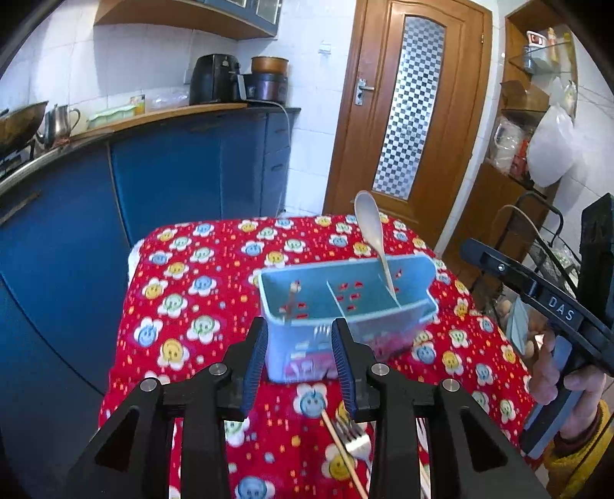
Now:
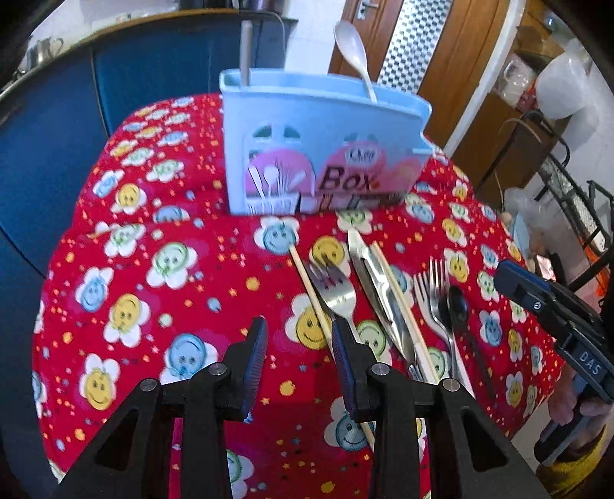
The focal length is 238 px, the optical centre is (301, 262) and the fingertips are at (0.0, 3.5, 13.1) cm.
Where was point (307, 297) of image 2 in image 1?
[335, 447]
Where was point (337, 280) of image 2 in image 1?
[356, 433]
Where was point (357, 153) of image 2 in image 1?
[374, 342]
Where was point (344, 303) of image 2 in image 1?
[362, 450]
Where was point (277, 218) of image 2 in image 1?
[309, 386]
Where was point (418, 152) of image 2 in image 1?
[424, 320]
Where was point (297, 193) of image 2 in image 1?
[325, 369]
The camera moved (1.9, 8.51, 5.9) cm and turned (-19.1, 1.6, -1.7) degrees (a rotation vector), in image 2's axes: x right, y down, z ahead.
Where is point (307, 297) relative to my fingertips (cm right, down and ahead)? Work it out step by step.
In image 1: (335, 447)
Lens distortion: too large to triangulate
Depth ≈ 16.3 cm
Right of the camera = (x - centre x) × depth / focal length = (307 - 301) × 16.3 / 238 = 0.4 cm
Down from the camera = (y - centre y) × depth / focal length = (297 - 262) × 16.3 / 238 = 2.4 cm
From the fingertips = (right, down, depth) - fingertips = (0.4, 2.4, 16.3) - (0.0, 3.5, 13.1) = (0.4, -1.1, 3.2) cm
Between the fingers? no
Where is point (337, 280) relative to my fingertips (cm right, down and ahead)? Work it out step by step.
In image 1: (356, 433)
Lens distortion: too large to triangulate
Depth ≈ 16.5 cm
Right of the camera = (x - centre x) × depth / focal length = (337 - 301) × 16.5 / 238 = 2.5 cm
Down from the camera = (y - centre y) × depth / focal length = (280 - 262) × 16.5 / 238 = 1.2 cm
From the fingertips = (right, down, depth) - fingertips = (2.5, 1.2, 16.5) - (0.0, 3.5, 13.1) = (2.5, -2.3, 3.4) cm
Between the fingers? no
